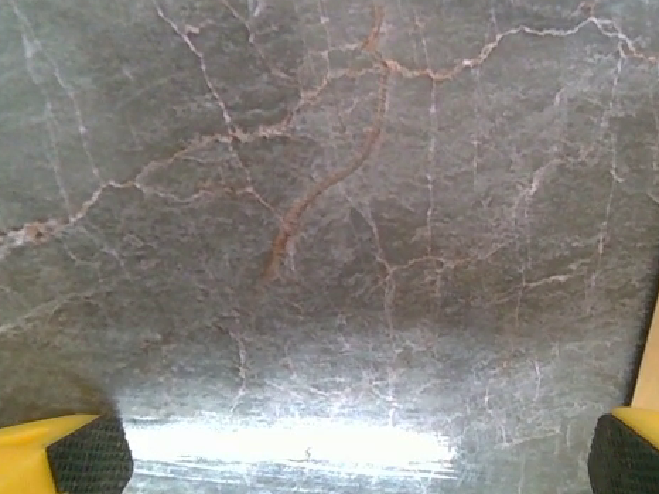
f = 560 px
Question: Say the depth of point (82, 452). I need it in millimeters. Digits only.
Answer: 83

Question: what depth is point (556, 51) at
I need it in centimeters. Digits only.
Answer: 9.2

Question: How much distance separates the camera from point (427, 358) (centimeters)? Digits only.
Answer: 10.4

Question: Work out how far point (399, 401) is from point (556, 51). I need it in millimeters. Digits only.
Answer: 68

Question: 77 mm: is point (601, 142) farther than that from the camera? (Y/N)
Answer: Y

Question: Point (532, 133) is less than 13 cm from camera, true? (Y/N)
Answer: Y

